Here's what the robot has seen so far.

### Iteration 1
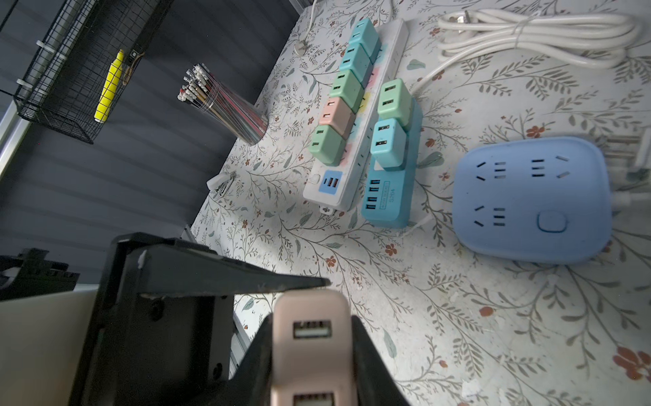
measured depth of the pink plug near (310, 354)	7.0 centimetres.

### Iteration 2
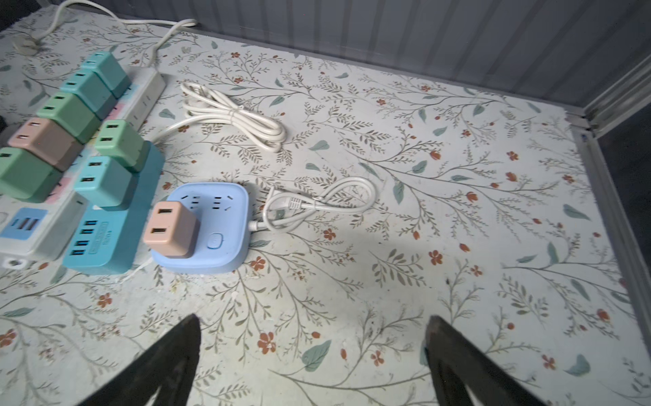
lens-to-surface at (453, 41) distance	40.6 centimetres.
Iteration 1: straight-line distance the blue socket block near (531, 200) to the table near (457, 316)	11.6 centimetres.
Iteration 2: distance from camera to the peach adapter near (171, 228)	20.4 centimetres.
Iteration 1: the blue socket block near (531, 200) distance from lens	18.8 centimetres.
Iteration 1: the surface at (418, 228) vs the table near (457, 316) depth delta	5.0 centimetres.
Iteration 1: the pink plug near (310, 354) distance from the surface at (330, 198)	26.3 centimetres.
